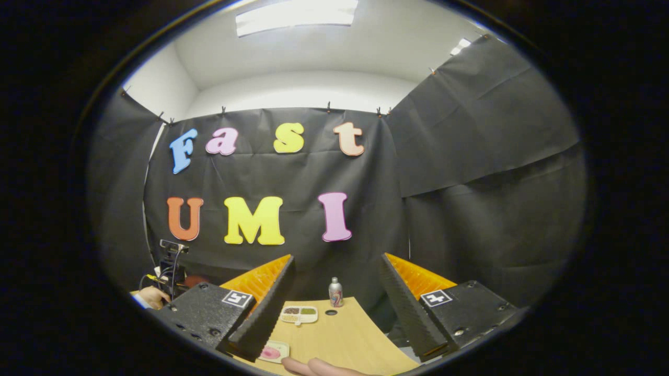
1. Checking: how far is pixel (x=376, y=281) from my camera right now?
Close to 87.6 cm.
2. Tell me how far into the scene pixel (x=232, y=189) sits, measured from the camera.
Looks like 83.8 cm.
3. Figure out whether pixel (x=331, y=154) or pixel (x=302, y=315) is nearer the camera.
The nearer one is pixel (x=302, y=315).
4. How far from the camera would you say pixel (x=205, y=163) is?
It's roughly 82.6 cm from the lens.
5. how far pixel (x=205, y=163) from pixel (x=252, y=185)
The distance is about 41.0 cm.
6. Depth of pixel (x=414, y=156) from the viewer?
It's about 92.2 cm away.
